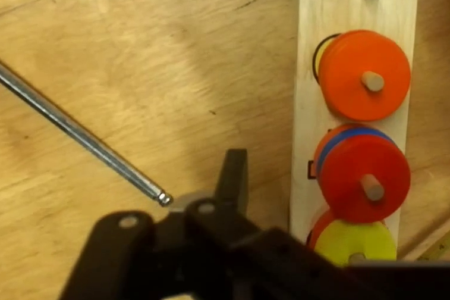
open gripper how much for the orange-red disc at [362, 52]?
A) 0.10 metres
B) 0.04 metres
C) 0.06 metres
=> B) 0.04 metres
